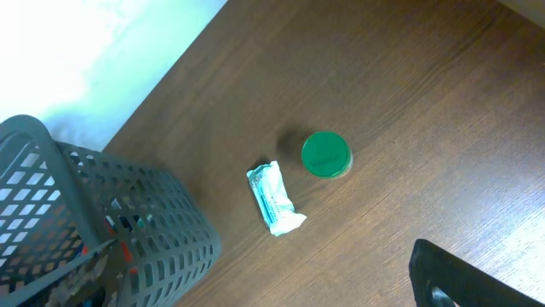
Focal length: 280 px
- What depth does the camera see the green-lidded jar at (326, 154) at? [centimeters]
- The camera is 38.9 centimeters from the green-lidded jar at (326, 154).
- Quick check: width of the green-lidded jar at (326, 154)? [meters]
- About 0.070 meters, judging by the image.
